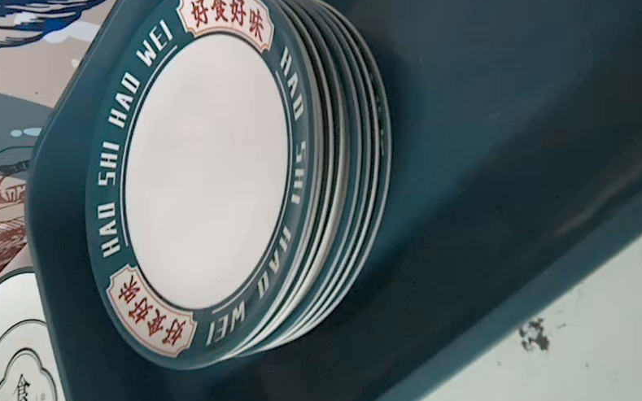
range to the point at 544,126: 22.6 cm
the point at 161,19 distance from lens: 29.6 cm
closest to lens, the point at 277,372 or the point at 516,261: the point at 516,261
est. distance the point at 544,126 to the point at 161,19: 20.2 cm
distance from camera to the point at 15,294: 47.4 cm
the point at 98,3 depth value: 33.7 cm
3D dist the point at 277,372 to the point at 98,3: 23.6 cm
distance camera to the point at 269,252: 23.8 cm
